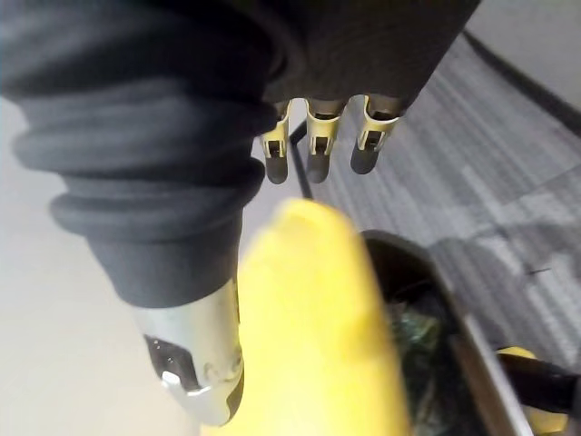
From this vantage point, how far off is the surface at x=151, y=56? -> 4.0 centimeters.
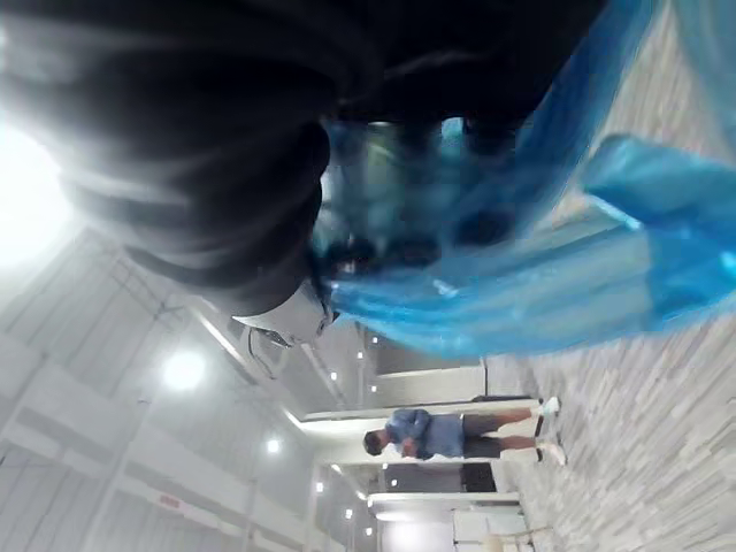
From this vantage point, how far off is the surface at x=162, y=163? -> 6.2 centimeters.
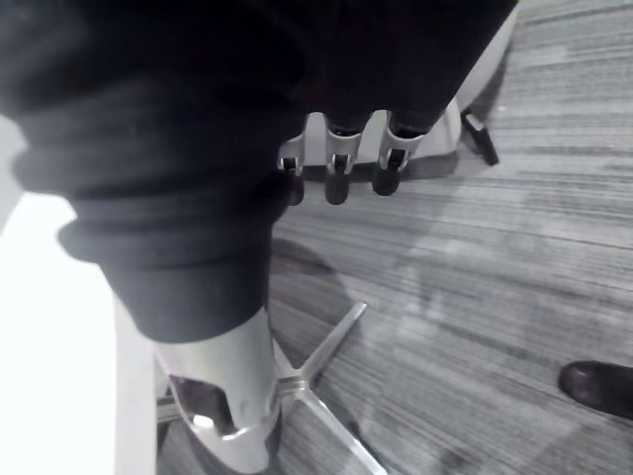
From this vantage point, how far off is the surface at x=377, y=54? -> 5.4 centimeters.
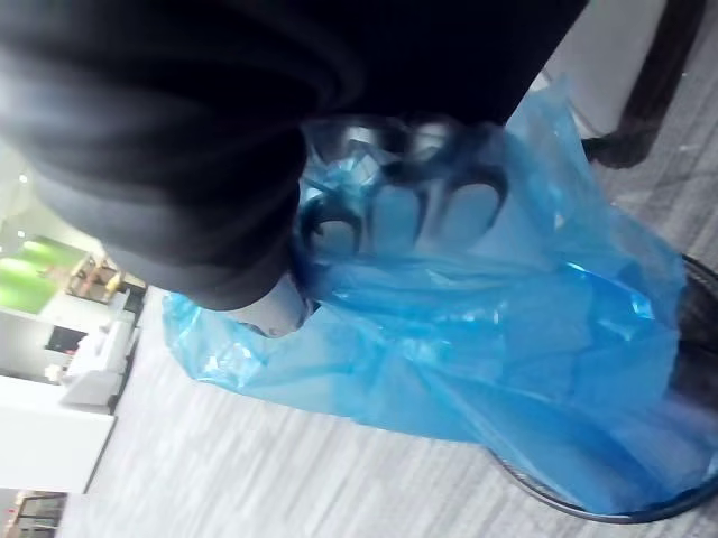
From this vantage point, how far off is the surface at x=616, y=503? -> 20.2 centimeters.
